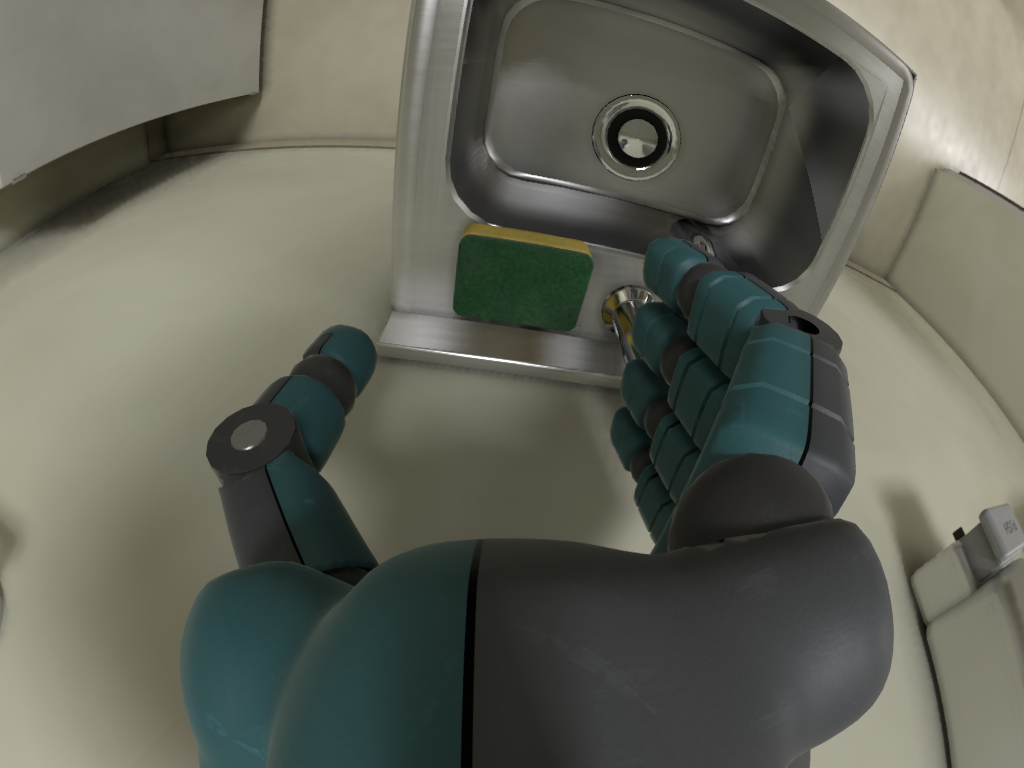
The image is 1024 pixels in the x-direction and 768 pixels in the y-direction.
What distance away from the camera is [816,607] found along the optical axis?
0.091 ft

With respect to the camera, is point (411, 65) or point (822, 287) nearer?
point (411, 65)

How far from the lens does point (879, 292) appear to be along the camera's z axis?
939mm

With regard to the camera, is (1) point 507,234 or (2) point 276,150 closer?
(1) point 507,234

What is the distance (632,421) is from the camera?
7.35 inches

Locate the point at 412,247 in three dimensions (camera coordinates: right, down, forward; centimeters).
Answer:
(-7.7, -10.6, 29.9)

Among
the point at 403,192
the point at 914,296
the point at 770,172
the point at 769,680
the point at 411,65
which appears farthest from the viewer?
the point at 914,296

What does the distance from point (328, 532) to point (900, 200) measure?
183.7 cm

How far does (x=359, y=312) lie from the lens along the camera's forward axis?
35.3 centimetres

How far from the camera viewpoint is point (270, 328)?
317mm

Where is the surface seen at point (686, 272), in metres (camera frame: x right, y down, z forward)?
(0.059, -0.038, 0.126)

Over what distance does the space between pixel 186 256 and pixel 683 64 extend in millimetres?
610

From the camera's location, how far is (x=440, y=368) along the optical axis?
31.4 cm

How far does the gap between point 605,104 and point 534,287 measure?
210 millimetres

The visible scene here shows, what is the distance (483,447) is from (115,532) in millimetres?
255

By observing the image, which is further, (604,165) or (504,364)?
(604,165)

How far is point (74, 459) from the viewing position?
0.571 feet

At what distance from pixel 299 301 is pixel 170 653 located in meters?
0.317

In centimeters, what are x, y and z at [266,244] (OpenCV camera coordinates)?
(-31.1, -17.7, 43.4)

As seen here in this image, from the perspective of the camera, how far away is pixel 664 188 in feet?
1.213

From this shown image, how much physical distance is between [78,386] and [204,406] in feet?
0.540

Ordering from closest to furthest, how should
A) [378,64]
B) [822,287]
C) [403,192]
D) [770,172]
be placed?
[403,192], [822,287], [770,172], [378,64]

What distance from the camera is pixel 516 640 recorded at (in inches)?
1.00
